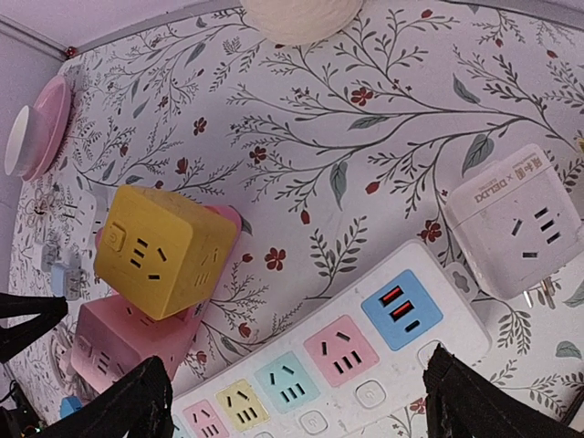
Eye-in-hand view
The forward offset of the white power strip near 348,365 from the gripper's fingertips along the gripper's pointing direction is 0.05 metres.
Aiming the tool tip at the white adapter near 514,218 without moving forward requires 0.10 metres right and 0.04 metres up.
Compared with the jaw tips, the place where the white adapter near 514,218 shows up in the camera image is higher.
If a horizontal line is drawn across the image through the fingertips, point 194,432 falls below it.
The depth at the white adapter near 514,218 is 0.11 metres.
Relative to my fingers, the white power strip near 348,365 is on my right.
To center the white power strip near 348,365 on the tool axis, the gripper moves 0.03 metres right and 0.06 metres down.
